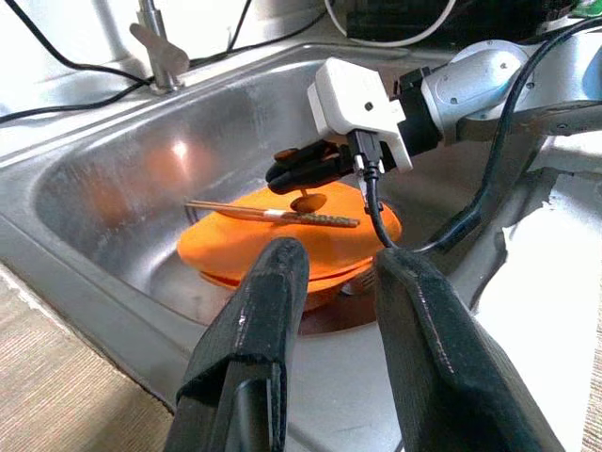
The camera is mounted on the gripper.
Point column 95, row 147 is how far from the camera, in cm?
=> The depth is 37 cm.
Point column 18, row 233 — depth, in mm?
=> It's roughly 252 mm from the lens.
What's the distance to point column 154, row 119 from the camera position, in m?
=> Somewhere near 0.42 m.
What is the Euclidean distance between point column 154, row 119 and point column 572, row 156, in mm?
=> Close to 397 mm.
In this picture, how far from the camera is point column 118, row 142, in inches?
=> 15 in, roughly.
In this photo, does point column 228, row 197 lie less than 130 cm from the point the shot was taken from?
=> Yes
